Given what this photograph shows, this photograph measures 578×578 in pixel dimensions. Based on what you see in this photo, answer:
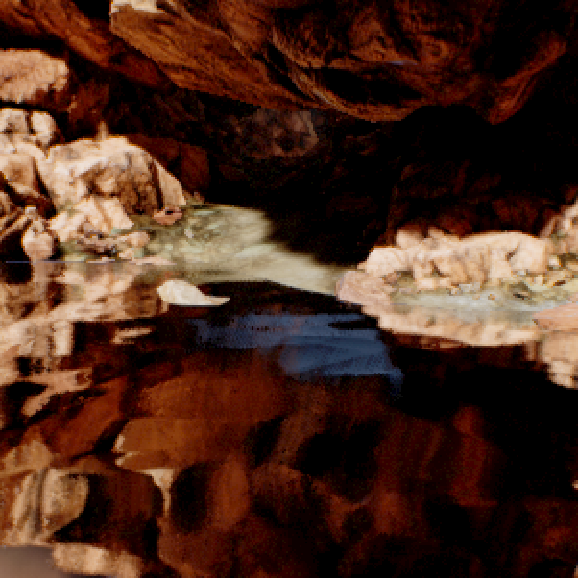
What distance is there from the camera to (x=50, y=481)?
1355 centimetres

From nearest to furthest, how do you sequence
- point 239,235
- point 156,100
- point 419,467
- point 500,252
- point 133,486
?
point 133,486 → point 419,467 → point 500,252 → point 239,235 → point 156,100

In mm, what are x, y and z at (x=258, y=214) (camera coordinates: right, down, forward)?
(-2854, -6250, 55104)

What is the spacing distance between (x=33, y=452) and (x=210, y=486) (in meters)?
4.85

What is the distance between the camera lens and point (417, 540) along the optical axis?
12138 mm

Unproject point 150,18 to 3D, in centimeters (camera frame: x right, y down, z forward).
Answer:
(-961, -1817, 4411)

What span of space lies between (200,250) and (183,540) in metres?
39.0

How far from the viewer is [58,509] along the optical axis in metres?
12.4

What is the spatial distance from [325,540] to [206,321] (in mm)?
18336

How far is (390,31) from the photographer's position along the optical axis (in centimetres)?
3216

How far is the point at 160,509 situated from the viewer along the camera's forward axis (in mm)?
12661

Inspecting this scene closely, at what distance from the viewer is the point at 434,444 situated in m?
16.8

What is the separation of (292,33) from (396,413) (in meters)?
23.5

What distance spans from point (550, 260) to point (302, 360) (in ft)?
73.0

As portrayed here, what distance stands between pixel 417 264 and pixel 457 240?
10.9 feet

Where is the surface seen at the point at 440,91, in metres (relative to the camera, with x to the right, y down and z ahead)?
(8.30, -10.71, 36.36)

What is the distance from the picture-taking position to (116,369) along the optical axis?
21.7 m

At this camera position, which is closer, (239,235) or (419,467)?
(419,467)

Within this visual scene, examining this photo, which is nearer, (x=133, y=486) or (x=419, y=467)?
(x=133, y=486)

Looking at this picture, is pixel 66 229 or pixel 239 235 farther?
pixel 239 235

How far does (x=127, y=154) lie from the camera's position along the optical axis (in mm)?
53252

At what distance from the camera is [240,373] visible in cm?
2193

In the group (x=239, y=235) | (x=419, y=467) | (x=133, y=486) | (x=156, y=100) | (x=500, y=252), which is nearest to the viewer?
(x=133, y=486)
